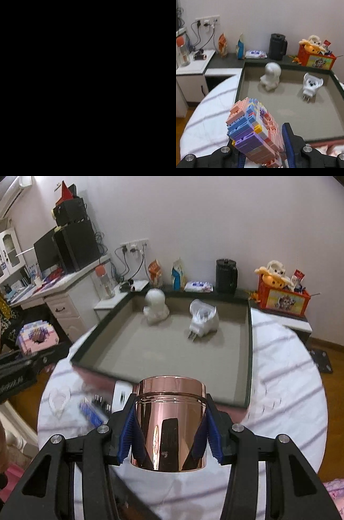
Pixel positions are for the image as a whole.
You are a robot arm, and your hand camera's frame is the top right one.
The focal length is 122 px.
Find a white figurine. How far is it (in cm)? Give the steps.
Pixel: (271, 76)
Edge pixels: (266, 90), (275, 63)
Apparent size = sqrt((275 - 266)^2 + (90 - 63)^2) = 28 px
Actual size: about 7.9 cm
Depth = focal length * actual size / apparent size = 122 * 7.9 / 28 = 34.4 cm
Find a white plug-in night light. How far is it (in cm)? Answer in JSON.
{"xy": [311, 86], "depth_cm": 31.9}
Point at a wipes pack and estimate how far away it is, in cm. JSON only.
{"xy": [256, 54], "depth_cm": 108.6}
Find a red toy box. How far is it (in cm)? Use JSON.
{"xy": [317, 58], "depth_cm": 98.0}
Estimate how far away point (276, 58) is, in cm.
107.7
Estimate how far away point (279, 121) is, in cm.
27.2
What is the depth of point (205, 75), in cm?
87.9
